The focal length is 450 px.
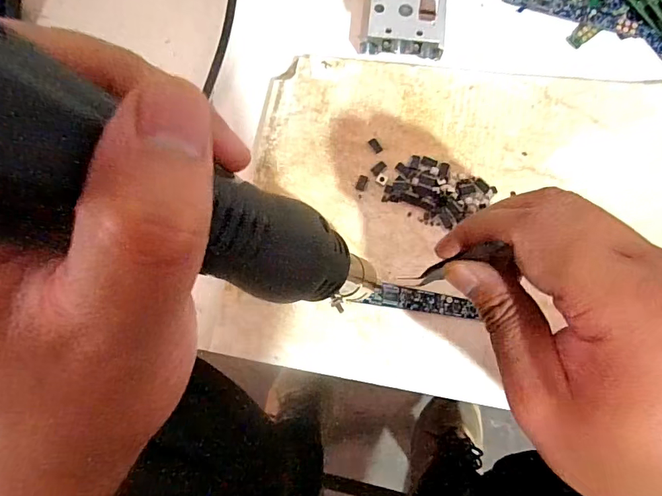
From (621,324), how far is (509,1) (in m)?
0.286

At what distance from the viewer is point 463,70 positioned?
1.009 ft

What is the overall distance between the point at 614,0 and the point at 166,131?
14.49 inches

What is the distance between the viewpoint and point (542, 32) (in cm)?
32.3

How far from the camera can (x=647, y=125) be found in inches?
11.66

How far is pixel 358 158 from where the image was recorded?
11.54 inches

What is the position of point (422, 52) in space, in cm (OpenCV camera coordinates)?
(6.5, -13.8, 31.4)

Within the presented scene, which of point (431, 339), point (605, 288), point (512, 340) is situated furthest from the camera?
point (431, 339)

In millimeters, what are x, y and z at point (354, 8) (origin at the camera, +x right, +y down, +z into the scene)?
(18, -178, 330)

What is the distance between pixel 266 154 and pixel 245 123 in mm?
34

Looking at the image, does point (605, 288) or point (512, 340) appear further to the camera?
point (512, 340)

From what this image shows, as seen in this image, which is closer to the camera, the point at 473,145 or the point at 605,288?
the point at 605,288

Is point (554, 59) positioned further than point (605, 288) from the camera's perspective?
Yes

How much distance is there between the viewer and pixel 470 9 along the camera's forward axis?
1.079 feet

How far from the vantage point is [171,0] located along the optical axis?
334 millimetres

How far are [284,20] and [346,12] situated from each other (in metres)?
0.047

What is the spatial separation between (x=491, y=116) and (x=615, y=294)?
0.638 feet

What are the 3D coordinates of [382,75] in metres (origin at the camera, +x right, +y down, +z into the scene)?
(0.036, -0.119, 0.308)

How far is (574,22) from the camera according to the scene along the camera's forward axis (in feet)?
1.057

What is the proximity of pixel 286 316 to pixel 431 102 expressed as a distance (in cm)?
17.2

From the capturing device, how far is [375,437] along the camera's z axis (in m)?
0.881

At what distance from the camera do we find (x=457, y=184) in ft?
0.939

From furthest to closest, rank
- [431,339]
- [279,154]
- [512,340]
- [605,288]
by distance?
1. [279,154]
2. [431,339]
3. [512,340]
4. [605,288]
